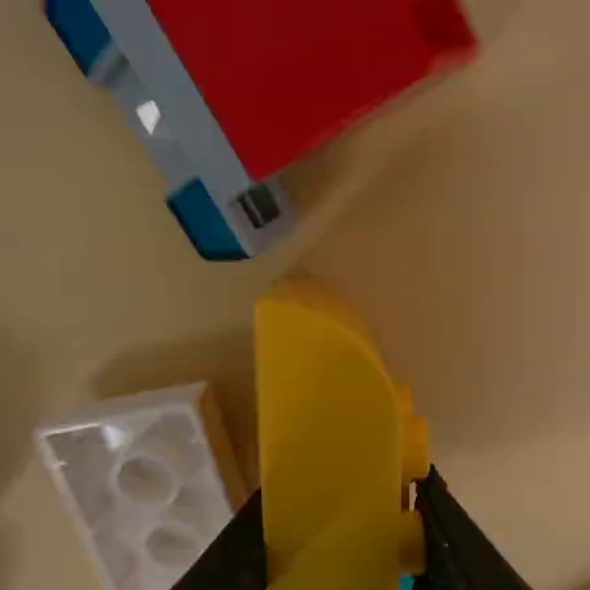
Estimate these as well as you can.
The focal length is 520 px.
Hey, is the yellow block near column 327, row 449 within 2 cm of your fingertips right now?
No.
